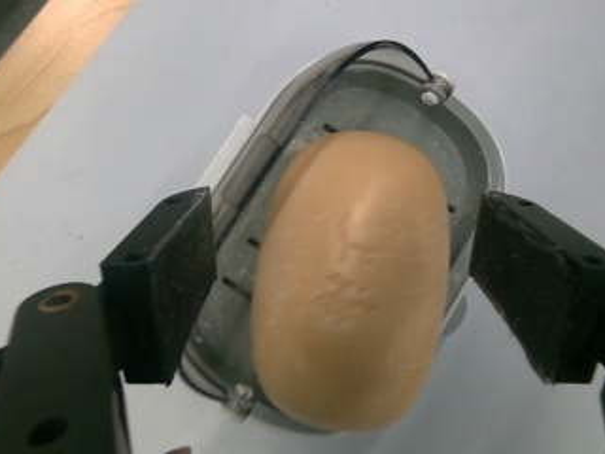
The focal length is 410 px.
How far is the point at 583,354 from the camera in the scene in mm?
73

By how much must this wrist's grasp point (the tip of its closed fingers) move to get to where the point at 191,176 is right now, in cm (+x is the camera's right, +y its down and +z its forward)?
(-6.0, -1.9, 8.5)

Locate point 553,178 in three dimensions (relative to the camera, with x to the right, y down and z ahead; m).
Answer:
(0.107, -0.021, 0.171)

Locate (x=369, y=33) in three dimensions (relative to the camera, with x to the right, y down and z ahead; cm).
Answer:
(3.2, -9.1, 19.1)

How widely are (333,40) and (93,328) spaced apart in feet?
0.560

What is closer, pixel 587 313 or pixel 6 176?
pixel 587 313

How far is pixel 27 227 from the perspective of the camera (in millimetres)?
200

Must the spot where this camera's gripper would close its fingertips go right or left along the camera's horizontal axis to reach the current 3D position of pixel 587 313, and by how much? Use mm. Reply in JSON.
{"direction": "right", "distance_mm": 42}

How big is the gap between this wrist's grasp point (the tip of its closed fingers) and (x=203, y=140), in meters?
0.109

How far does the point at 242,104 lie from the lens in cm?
19.4

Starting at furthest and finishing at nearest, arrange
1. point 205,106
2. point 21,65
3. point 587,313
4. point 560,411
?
1. point 21,65
2. point 205,106
3. point 560,411
4. point 587,313

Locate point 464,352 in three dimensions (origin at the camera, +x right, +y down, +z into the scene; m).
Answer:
(0.067, 0.052, 0.167)

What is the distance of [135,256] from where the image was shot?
0.075 metres

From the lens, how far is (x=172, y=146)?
0.196m

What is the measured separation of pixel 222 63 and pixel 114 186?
0.256 ft

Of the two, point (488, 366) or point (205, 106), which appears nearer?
point (488, 366)

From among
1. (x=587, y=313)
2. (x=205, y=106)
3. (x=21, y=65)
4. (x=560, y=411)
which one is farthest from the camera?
(x=21, y=65)

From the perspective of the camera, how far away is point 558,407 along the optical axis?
0.523ft

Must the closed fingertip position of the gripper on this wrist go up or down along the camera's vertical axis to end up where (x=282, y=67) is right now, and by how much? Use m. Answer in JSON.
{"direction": "up", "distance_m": 0.071}

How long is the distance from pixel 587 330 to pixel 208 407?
0.152 m

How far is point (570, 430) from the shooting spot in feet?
0.518

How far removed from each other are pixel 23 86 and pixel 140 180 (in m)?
0.104

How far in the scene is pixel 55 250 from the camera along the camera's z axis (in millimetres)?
196

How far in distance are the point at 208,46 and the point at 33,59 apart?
0.110m

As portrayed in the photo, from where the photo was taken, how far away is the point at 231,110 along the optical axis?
0.195 meters

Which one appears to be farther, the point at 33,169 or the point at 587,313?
the point at 33,169

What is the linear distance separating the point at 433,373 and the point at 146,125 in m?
0.172
